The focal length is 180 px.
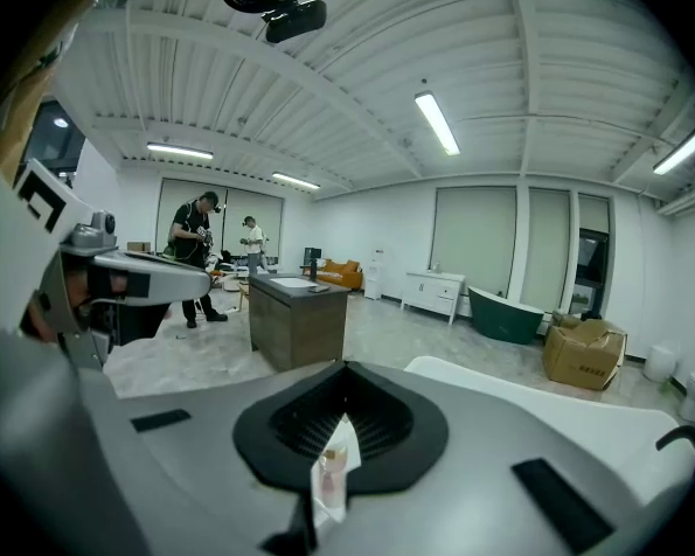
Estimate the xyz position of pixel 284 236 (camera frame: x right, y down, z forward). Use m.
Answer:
(-1.877, -1.232, 5.003)

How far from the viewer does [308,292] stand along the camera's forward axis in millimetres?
1045

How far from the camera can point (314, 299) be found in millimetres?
1037

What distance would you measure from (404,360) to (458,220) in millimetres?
2647

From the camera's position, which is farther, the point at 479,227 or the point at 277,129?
the point at 479,227

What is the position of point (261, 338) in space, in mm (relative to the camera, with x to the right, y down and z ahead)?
(-718, 500, 1340)

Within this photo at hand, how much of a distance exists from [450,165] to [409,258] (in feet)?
6.365

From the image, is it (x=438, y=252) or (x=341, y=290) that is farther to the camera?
(x=438, y=252)

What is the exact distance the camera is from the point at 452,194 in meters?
2.825

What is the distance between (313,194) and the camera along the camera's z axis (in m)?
5.170

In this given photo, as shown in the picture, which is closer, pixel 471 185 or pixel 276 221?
pixel 471 185

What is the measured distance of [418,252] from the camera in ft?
10.836

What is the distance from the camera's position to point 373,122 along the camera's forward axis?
1.790 metres

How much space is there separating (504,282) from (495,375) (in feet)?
5.981

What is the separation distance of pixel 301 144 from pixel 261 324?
2916 millimetres

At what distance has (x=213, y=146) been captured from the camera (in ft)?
7.583

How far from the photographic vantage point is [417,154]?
2.487 m
